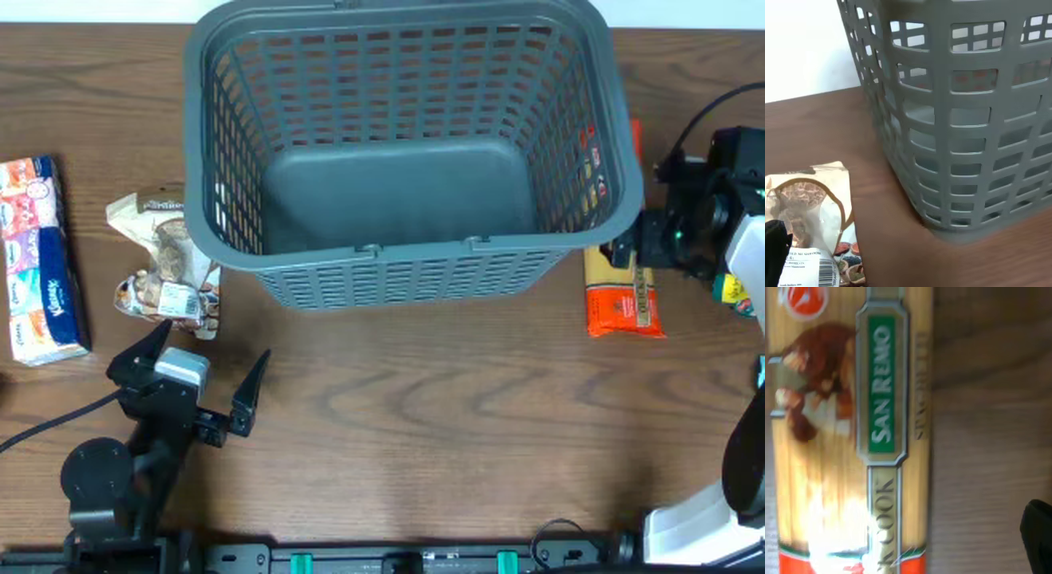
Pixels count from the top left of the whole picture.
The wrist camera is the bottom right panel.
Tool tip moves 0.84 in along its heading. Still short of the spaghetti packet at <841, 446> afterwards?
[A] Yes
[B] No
[A]
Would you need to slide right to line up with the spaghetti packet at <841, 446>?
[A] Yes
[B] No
[B]
